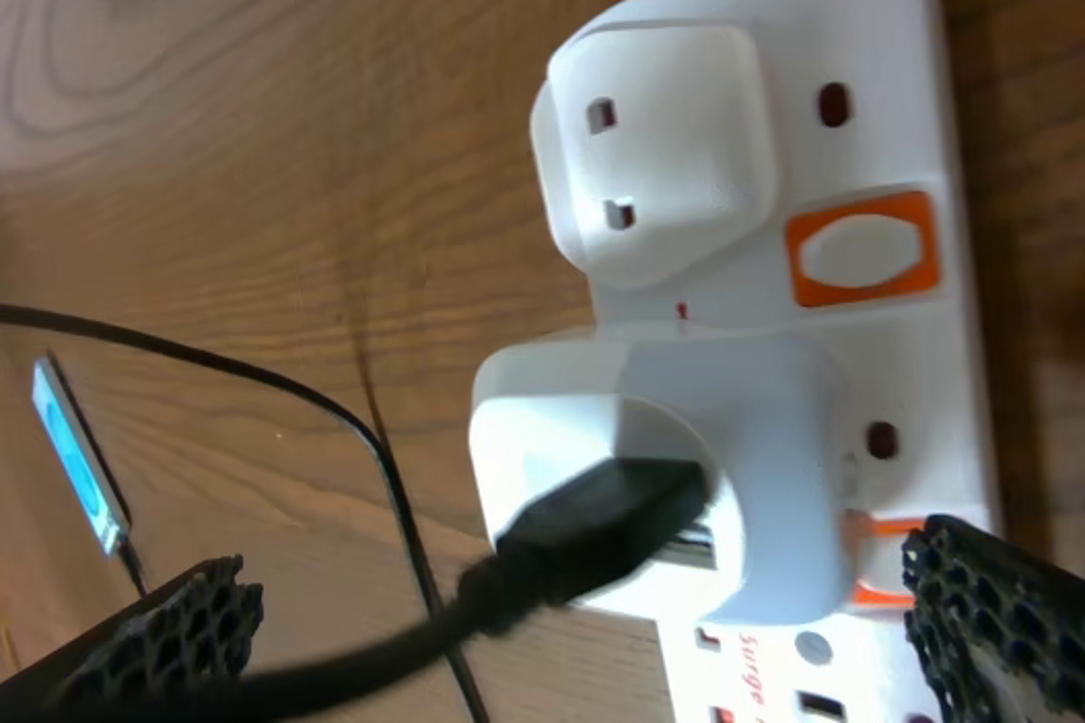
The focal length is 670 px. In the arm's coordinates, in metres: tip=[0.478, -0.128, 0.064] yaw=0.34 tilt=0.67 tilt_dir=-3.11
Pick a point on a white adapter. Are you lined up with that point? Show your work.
White adapter: at (744, 136)
Where the gripper would land, going straight down: (751, 442)
Gap right in the image ≈ 0.007 m
Gap up in the image ≈ 0.064 m
Image right, in the arm's axes = (cos(yaw), sin(yaw)) = (cos(0.34), sin(0.34)) = (0.943, 0.333)
Image up, in the arm's axes = (-sin(yaw), cos(yaw)) = (-0.333, 0.943)
Move = gap right × image right + gap up × image up = 0.007 × (0.943, 0.333) + 0.064 × (-0.333, 0.943) = (-0.015, 0.063) m
Goal = tip + move = (0.478, -0.128) + (-0.015, 0.063) = (0.463, -0.065) m
Length of the move = √((-0.015)² + 0.063²) = 0.065 m
Lined up (within 0.02 m)? 0.065 ≥ 0.02, so no
